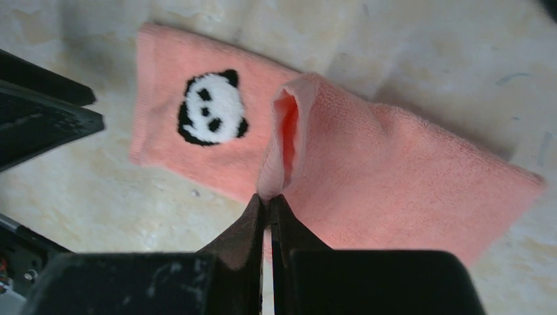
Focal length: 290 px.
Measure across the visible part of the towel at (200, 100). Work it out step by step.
Real size: about 11.7 cm
Opposite edges: (175, 172), (221, 42)
Size in pixels = sqrt((221 - 175)^2 + (172 - 42)^2) = 138 px
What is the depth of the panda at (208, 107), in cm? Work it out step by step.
Real size: about 5.5 cm
Opposite edges: (201, 74), (216, 144)
Size in pixels = sqrt((216 - 201)^2 + (144 - 74)^2) = 72 px
Distance = focal length * real size / size in pixels = 290 * 5.5 / 72 = 22.2 cm
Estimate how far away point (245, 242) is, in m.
0.082
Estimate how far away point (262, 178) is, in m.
0.137
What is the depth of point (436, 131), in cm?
18.3
